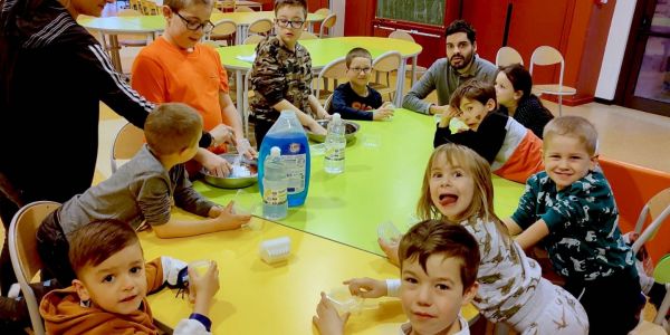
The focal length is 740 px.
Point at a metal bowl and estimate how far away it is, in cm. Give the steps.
Location: (233, 179)
Endpoints: (204, 180), (257, 170)
Apparent size = √((257 - 204)² + (180 - 170)²) = 54 px
True size ≈ 18.5 cm
Depth = focal length · true size / apparent size = 740 · 18.5 / 54 = 253.5 cm
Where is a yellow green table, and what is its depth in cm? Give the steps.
Location: (367, 184)
Endpoints: (209, 198), (522, 184)
Apparent size = √((522 - 209)² + (198 - 184)²) = 313 px
True size ≈ 112.2 cm
Depth = focal length · true size / apparent size = 740 · 112.2 / 313 = 265.3 cm
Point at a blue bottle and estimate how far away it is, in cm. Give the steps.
Location: (289, 155)
Endpoints: (281, 112), (296, 206)
Apparent size = √((296 - 281)² + (206 - 112)²) = 95 px
True size ≈ 30.7 cm
Depth = focal length · true size / apparent size = 740 · 30.7 / 95 = 239.1 cm
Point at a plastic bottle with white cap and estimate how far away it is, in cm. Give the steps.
Location: (275, 187)
Endpoints: (274, 146), (275, 219)
Apparent size = √((275 - 274)² + (219 - 146)²) = 73 px
True size ≈ 22.8 cm
Depth = focal length · true size / apparent size = 740 · 22.8 / 73 = 231.1 cm
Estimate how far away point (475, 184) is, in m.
2.104
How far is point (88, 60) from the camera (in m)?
2.278
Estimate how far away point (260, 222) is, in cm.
236.4
